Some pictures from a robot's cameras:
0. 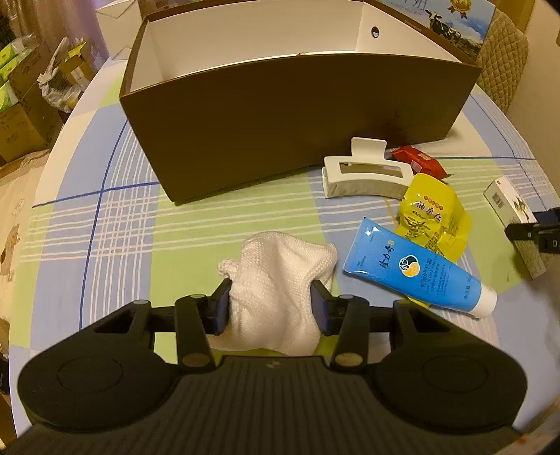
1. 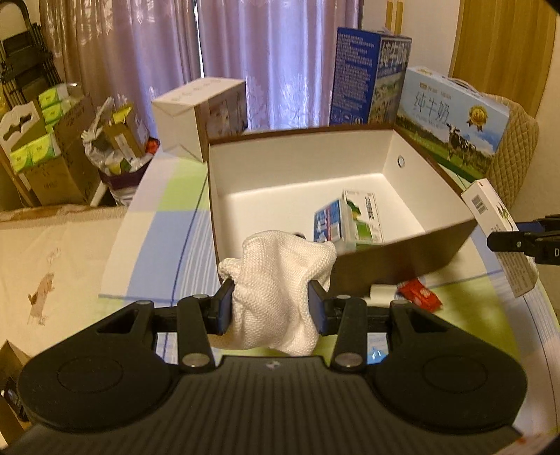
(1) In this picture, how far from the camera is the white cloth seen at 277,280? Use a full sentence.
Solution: The range from the camera to the white cloth seen at 277,280 is 14.6 centimetres.
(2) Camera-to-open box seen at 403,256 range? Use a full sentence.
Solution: The distance from the camera to the open box seen at 403,256 is 27.3 centimetres.
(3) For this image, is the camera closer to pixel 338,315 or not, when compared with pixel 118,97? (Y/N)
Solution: Y.
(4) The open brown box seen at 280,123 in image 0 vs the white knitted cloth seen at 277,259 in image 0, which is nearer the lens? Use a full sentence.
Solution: Of the open brown box seen at 280,123 in image 0 and the white knitted cloth seen at 277,259 in image 0, the one in front from the camera's view is the white knitted cloth.
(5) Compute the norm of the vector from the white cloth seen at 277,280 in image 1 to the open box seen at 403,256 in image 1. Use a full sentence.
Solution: The white cloth seen at 277,280 in image 1 and the open box seen at 403,256 in image 1 sit about 19.4 centimetres from each other.
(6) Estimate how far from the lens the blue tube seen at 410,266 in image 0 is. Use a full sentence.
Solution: As far as I can tell, the blue tube seen at 410,266 in image 0 is 18.3 centimetres from the camera.
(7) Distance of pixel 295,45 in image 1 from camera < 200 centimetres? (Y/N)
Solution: Y.
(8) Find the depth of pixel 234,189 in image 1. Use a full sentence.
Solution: The distance from the camera to pixel 234,189 in image 1 is 46.6 centimetres.
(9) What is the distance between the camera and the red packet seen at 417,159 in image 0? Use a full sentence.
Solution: The distance between the lens and the red packet seen at 417,159 in image 0 is 23.6 centimetres.
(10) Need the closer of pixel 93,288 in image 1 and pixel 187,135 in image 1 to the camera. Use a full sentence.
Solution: In the depth comparison of pixel 93,288 in image 1 and pixel 187,135 in image 1, the closer one is pixel 187,135 in image 1.
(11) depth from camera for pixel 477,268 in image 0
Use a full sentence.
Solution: In camera coordinates, pixel 477,268 in image 0 has a depth of 19.8 centimetres.
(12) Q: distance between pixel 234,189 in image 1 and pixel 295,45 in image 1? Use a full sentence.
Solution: distance from pixel 234,189 in image 1 to pixel 295,45 in image 1 is roughly 115.2 centimetres
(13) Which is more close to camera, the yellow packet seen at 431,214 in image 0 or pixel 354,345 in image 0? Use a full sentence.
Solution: Between the yellow packet seen at 431,214 in image 0 and pixel 354,345 in image 0, the one closer to the camera is pixel 354,345 in image 0.
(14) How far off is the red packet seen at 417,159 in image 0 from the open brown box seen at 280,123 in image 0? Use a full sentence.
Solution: The open brown box seen at 280,123 in image 0 and the red packet seen at 417,159 in image 0 sit about 15.1 centimetres from each other.
